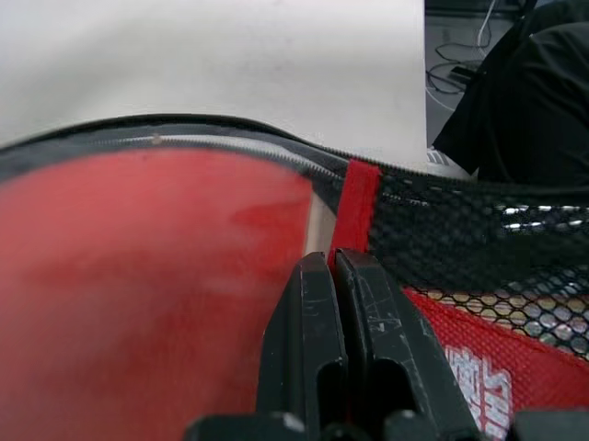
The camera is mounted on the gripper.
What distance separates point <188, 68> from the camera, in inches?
9.0 inches

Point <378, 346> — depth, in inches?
2.4 inches

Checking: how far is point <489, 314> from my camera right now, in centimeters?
10.9 centimeters

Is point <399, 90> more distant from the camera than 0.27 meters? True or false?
false

